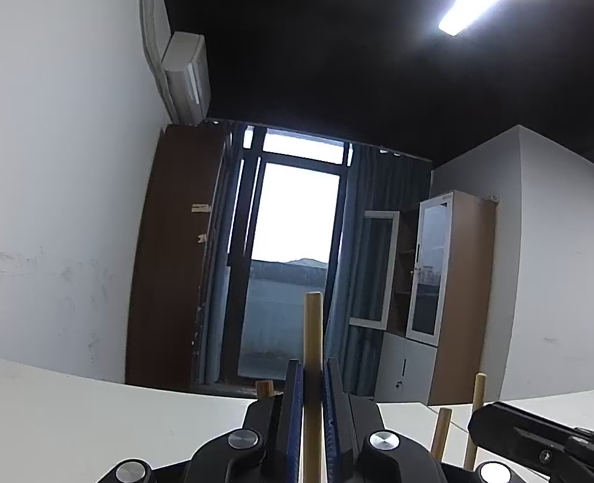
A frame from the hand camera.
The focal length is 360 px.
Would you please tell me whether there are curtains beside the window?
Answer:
Yes, there are blue curtains beside the window.
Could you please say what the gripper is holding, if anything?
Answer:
The gripper is holding a thin, light-brown wooden stick upright between its fingers.
In terms of distance from the camera, does point (x=357, y=442) exceed the pale chopstick @ (x=312, y=461)? Answer yes or no.
Answer:
no
Is the camera more than 3 meters away from point (x=457, y=345)? Answer yes or no.
Answer:
no
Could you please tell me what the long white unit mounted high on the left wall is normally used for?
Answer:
Cooling or heating the room
Distance between the pale chopstick @ (x=312, y=461) and point (x=511, y=91) please
In metres, please.
Answer:
2.77 meters
